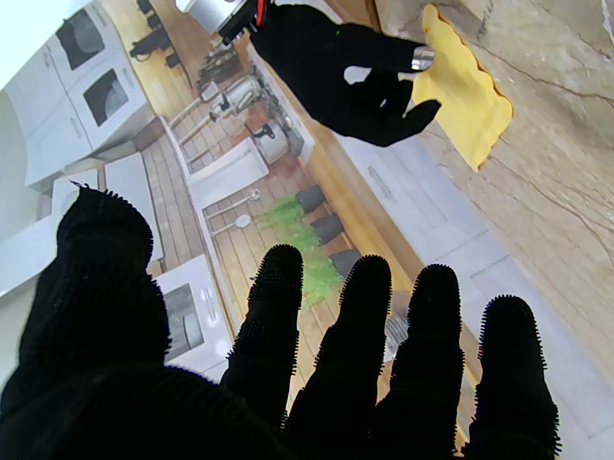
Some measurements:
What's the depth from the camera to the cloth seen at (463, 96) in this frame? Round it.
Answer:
15 in
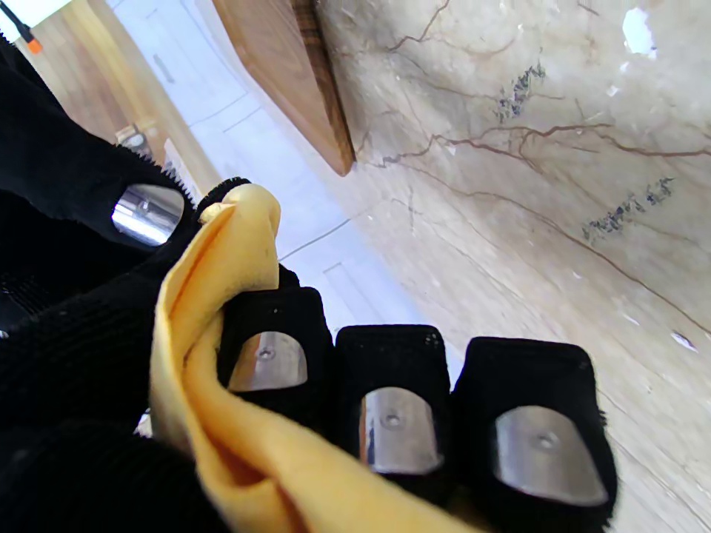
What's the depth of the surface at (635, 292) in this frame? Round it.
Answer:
6 in
